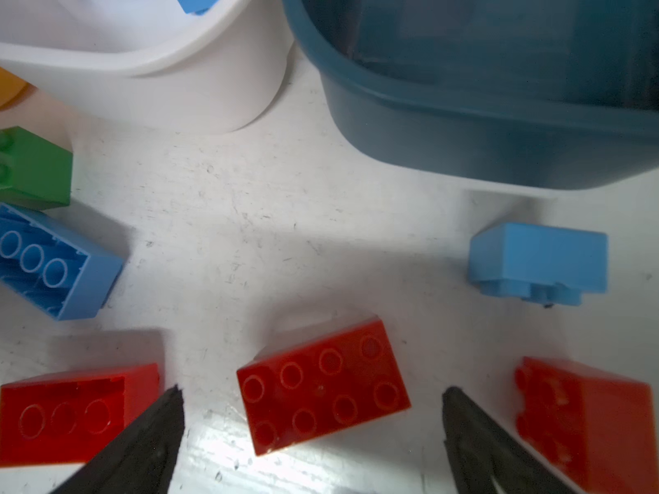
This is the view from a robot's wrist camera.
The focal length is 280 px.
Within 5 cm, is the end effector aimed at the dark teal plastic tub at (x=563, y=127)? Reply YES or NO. NO
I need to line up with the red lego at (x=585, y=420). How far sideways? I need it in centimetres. right 8.5 cm
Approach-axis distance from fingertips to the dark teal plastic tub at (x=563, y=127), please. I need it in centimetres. 1.0 cm
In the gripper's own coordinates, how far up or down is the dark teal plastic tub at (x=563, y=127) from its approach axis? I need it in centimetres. up 8.1 cm
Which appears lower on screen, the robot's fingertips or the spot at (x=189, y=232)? the robot's fingertips
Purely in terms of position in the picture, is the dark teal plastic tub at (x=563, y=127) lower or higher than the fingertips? higher
